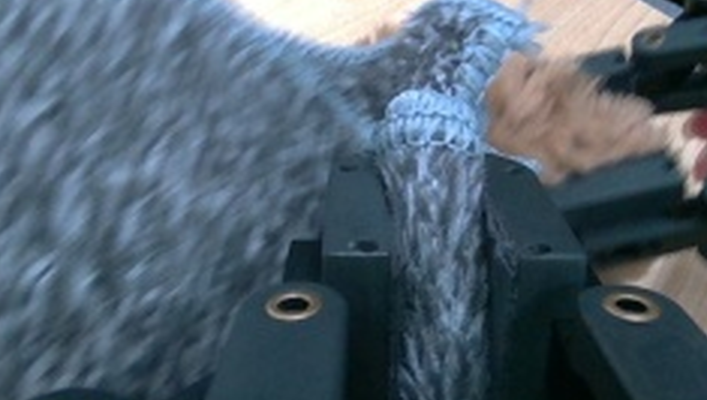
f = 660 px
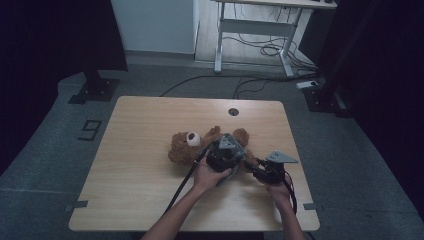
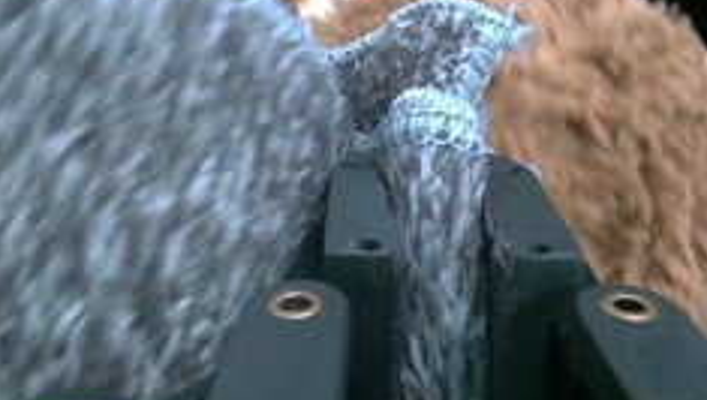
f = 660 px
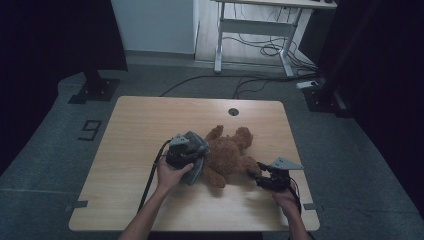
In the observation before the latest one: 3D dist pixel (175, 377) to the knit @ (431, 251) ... 4.2 centimeters
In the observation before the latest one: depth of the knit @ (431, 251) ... 9.2 centimeters
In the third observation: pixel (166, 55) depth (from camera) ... 10.5 centimeters
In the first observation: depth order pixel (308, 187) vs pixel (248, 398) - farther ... pixel (308, 187)
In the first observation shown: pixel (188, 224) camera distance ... 10.6 centimeters
